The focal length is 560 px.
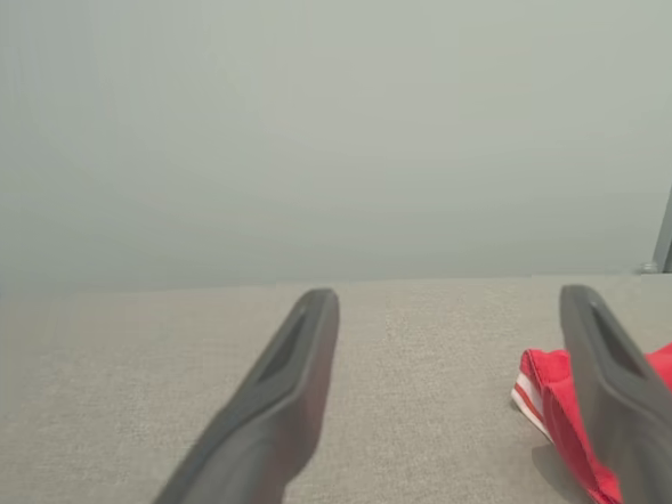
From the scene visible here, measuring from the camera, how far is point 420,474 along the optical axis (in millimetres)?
277

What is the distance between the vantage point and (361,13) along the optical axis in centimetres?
69.8

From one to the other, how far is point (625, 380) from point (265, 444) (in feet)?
0.166

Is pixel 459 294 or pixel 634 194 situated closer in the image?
pixel 459 294

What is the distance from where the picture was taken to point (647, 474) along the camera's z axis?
0.064 meters

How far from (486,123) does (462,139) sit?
0.040m

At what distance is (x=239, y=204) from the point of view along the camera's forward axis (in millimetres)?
783

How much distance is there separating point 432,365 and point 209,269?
512 mm

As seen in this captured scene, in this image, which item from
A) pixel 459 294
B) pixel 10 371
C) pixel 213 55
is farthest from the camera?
pixel 213 55

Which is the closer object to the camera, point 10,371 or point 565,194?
point 10,371

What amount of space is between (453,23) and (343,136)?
0.663 feet

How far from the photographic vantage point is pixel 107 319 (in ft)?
1.439

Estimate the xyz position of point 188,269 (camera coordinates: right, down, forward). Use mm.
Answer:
(-193, 24, 816)

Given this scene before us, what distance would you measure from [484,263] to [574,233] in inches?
5.95

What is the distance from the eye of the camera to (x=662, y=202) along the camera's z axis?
80.2 centimetres

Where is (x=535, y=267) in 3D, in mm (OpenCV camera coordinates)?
(310, 23, 836)

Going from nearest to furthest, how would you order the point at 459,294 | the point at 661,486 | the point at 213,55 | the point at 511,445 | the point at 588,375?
the point at 661,486, the point at 588,375, the point at 511,445, the point at 459,294, the point at 213,55

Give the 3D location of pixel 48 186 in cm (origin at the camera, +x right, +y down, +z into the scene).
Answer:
(-34.5, -8.0, 76.8)

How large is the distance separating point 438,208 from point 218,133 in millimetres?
304

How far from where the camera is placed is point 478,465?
278mm

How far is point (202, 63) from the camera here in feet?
2.350

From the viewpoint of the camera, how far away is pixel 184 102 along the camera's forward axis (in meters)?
0.734

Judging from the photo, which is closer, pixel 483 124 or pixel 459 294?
pixel 459 294
